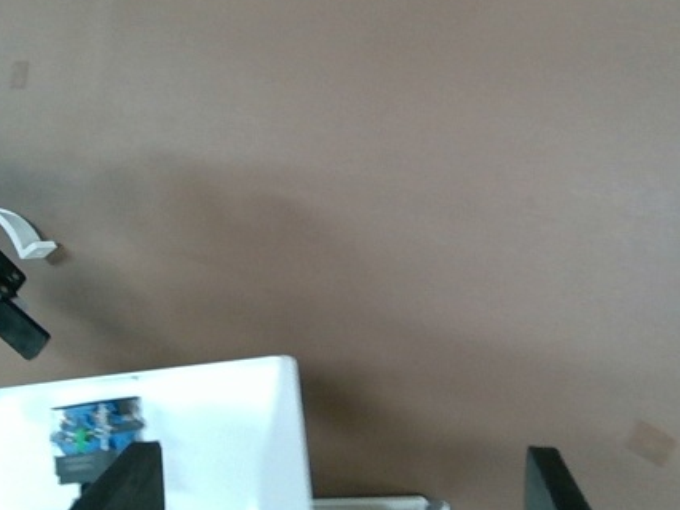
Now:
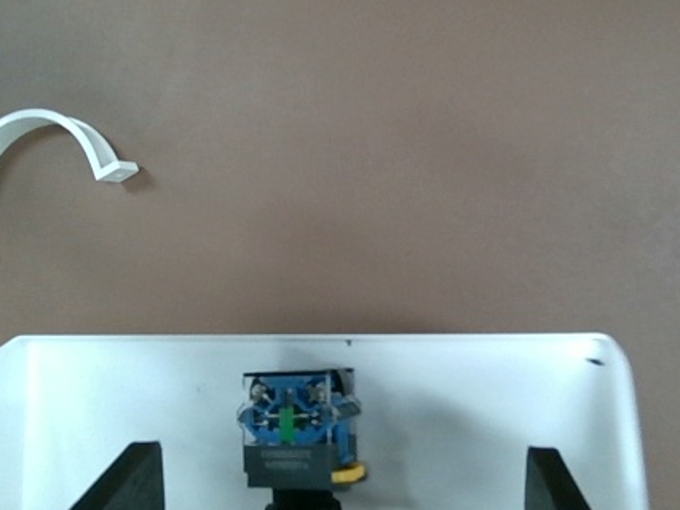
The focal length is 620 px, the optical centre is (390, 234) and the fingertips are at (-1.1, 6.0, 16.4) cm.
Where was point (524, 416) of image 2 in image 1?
[250, 416]
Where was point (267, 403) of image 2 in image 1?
[69, 427]
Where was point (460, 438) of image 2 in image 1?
[208, 438]
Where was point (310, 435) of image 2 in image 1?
[94, 445]
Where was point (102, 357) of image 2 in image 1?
out of view
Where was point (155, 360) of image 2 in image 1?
[11, 407]
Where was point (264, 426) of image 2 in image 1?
[67, 442]
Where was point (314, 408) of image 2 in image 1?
[96, 426]
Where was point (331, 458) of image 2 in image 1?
[108, 459]
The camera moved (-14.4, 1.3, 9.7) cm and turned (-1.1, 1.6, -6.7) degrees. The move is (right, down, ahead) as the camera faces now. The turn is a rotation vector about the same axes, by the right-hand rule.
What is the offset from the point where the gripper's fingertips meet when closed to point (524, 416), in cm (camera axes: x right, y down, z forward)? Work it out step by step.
Same point in image 1: (250, 416)
Lens distortion: small
Without the rotation = (250, 416) rotated by (1.1, -1.6, 6.7) degrees = (213, 386)
Parallax in x = 213 - 524 = -311 px
Pixels from centre = 213 - 390 = -177 px
Depth = (focal length * move right - pixels from centre * move ahead) / parallax = (620 * (-14.4) - (-177) * 9.7) / (-311) = (-8928 - (-1716.9)) / (-311) = -7211.1 / (-311) = 23.2 cm
Right of the camera = (x - centre x) * depth / focal length = (524 - 390) * 23.2 / 620 = 5.0 cm
Down from the camera = (y - centre y) * depth / focal length = (416 - 234) * 23.2 / 620 = 6.8 cm
Offset = (right, down, depth) - fingertips = (5.0, 6.8, 23.2) - (-1.1, 6.0, 16.4) = (6.1, 0.8, 6.8) cm
Would the fingertips close on that exact spot? no
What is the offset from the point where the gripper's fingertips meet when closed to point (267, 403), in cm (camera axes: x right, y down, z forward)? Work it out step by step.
Same point in image 1: (69, 427)
Lens distortion: small
Without the rotation = (69, 427) rotated by (1.1, -1.6, 6.7) degrees = (29, 377)
Parallax in x = 29 - 267 = -238 px
Pixels from centre = 29 - 390 = -361 px
Depth = (focal length * move right - pixels from centre * move ahead) / parallax = (620 * (-14.4) - (-361) * 9.7) / (-238) = (-8928 - (-3501.7)) / (-238) = -5426.3 / (-238) = 22.8 cm
Right of the camera = (x - centre x) * depth / focal length = (267 - 390) * 22.8 / 620 = -4.5 cm
Down from the camera = (y - centre y) * depth / focal length = (403 - 234) * 22.8 / 620 = 6.2 cm
Offset = (right, down, depth) - fingertips = (-4.5, 6.2, 22.8) - (-1.1, 6.0, 16.4) = (-3.4, 0.2, 6.4) cm
Would the fingertips close on that exact spot? no
